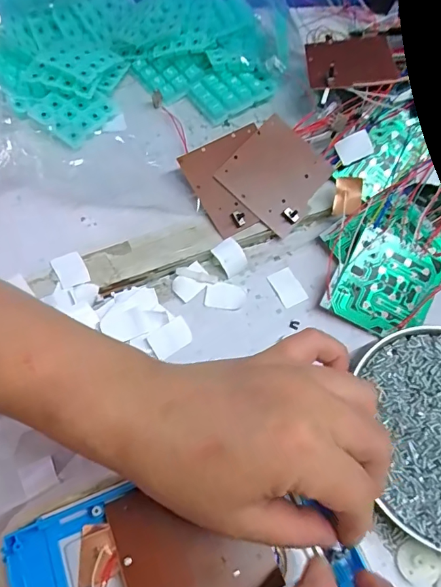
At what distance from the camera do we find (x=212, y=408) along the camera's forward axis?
0.191 meters

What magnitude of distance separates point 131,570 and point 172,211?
0.794ft

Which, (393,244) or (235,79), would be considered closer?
(393,244)

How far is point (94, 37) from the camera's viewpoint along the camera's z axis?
41.7 centimetres

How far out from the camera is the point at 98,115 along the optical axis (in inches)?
15.03

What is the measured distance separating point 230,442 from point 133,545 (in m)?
0.095

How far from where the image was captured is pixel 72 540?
0.232 metres

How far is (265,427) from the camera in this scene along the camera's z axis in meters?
0.181

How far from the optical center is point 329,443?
18.2 cm

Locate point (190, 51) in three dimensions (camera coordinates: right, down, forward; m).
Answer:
(-0.027, -0.214, 0.395)

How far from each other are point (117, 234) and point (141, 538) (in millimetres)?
208

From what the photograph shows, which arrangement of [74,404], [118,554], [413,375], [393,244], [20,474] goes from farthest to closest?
[393,244]
[413,375]
[20,474]
[118,554]
[74,404]

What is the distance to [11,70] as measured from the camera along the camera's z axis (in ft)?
1.254

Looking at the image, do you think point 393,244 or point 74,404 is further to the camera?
point 393,244

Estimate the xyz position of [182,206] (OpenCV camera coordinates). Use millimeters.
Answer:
(-30, -69, 354)

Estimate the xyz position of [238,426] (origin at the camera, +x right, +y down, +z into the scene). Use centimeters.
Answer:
(0.7, 5.4, 18.3)

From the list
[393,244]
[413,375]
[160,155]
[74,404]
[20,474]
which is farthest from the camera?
[160,155]

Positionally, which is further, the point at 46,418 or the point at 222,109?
the point at 222,109

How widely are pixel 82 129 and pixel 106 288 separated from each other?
5.85 inches

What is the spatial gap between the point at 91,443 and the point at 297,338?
0.114 metres

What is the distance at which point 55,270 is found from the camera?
32.1 centimetres

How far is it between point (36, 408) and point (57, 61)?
1.012ft

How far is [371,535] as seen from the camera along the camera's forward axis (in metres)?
0.272
